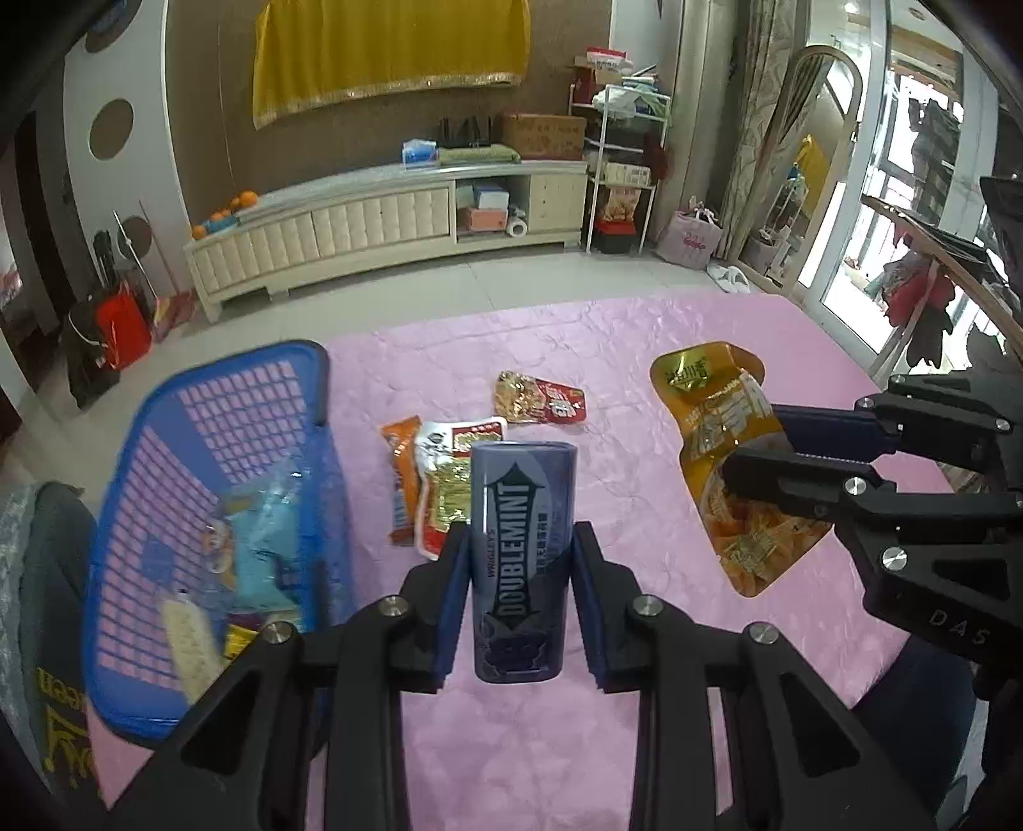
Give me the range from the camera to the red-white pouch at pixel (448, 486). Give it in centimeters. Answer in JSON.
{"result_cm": 30.2}
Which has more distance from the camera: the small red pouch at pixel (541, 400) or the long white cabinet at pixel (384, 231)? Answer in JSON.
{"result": "long white cabinet"}
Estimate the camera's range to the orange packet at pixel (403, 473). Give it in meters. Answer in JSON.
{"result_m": 0.305}
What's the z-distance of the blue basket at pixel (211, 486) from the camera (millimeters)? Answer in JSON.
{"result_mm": 266}
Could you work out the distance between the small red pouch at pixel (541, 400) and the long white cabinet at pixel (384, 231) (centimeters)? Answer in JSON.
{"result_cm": 131.8}
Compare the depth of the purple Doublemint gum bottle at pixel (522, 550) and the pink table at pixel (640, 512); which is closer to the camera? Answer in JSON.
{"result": "purple Doublemint gum bottle"}
